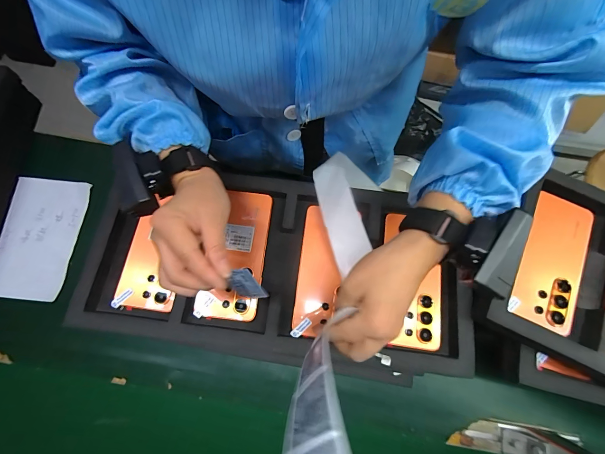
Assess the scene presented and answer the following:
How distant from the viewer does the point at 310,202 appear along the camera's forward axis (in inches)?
15.65

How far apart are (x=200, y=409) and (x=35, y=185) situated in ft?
1.599

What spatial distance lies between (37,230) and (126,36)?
1.366 ft

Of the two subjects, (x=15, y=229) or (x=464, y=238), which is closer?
(x=464, y=238)

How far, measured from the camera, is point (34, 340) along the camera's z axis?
1.442 ft

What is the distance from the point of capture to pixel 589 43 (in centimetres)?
19.5

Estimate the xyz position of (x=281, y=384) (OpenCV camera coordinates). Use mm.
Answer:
(-32, 239, 433)

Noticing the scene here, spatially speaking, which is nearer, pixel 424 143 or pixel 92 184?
pixel 92 184

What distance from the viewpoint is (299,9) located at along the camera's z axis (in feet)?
0.725

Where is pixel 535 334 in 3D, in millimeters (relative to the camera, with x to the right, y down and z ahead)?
(257, 118, 316)

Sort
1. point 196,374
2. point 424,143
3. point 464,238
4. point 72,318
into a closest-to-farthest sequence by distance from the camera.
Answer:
point 464,238, point 72,318, point 196,374, point 424,143

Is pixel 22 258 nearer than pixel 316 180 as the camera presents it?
No

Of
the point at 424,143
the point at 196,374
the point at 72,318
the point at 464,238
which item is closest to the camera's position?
the point at 464,238

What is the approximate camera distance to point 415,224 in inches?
9.94

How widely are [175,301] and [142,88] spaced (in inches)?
9.23

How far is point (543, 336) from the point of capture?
1.034 feet

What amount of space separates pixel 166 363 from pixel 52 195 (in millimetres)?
362

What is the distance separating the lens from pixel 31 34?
1.388 m

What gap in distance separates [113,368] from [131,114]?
0.383 metres

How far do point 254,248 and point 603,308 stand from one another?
430 mm

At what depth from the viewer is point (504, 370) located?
364 millimetres

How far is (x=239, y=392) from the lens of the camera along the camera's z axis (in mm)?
439

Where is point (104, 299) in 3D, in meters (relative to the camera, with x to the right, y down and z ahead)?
(-0.255, 0.094, 0.367)
